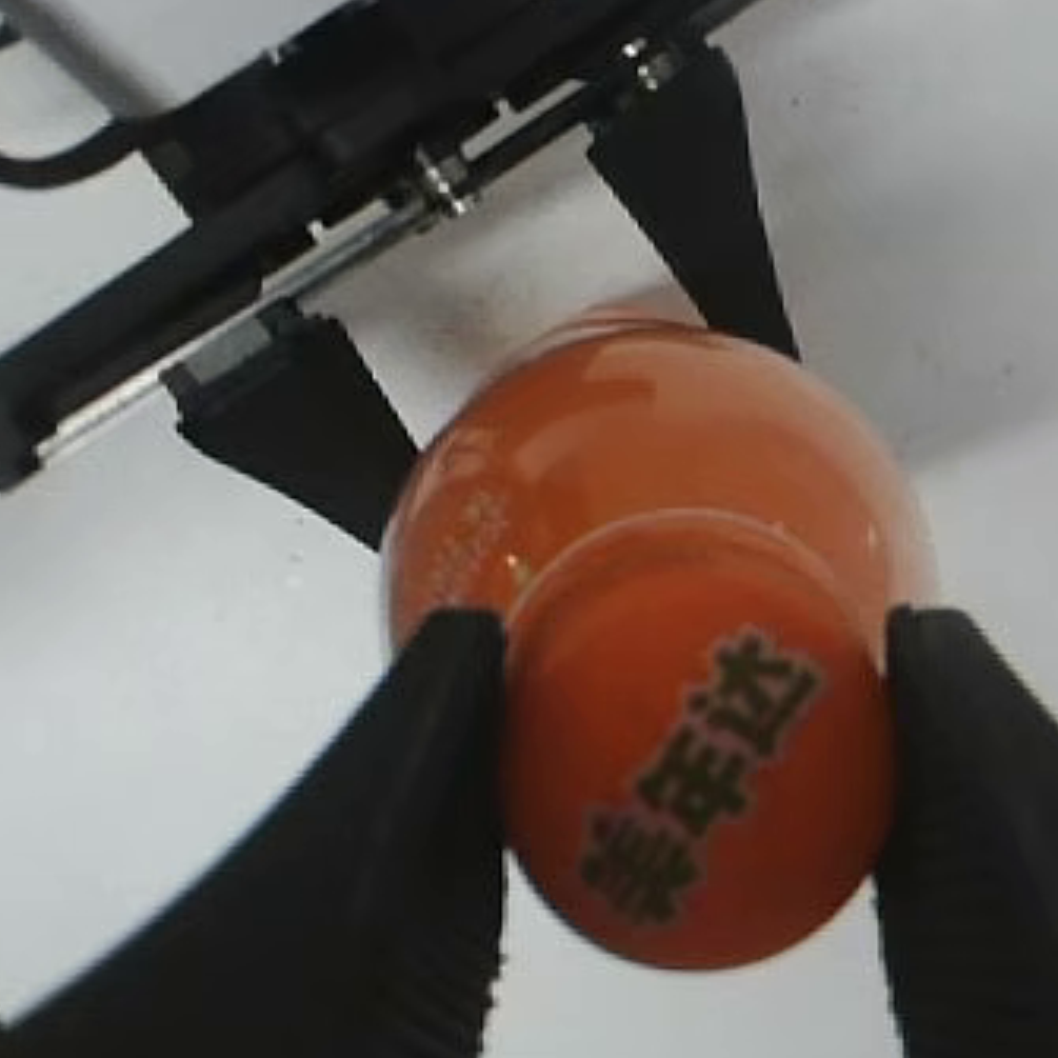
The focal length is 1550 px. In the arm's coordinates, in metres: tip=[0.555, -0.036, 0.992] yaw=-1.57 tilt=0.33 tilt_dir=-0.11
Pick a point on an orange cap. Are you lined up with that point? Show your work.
Orange cap: at (696, 778)
Spot straight below the gripper: (700, 739)
Gap right in the picture ≈ -0.001 m
Gap up in the picture ≈ 0.003 m
Picture right, in the arm's axes = (cos(yaw), sin(yaw)) = (cos(-1.57), sin(-1.57)) = (0.001, -1.000)
Picture up, in the arm's axes = (-sin(yaw), cos(yaw)) = (1.000, 0.001)
Move = gap right * picture right + gap up * picture up = -0.001 * (0.001, -1.000) + 0.003 * (1.000, 0.001) = (0.003, 0.001) m
New position = tip + move = (0.555, -0.036) + (0.003, 0.001) = (0.558, -0.035) m
Distance to move = sqrt(0.003^2 + 0.001^2) = 0.003 m
Lined up (within 0.02 m)? 0.003 < 0.02, so yes
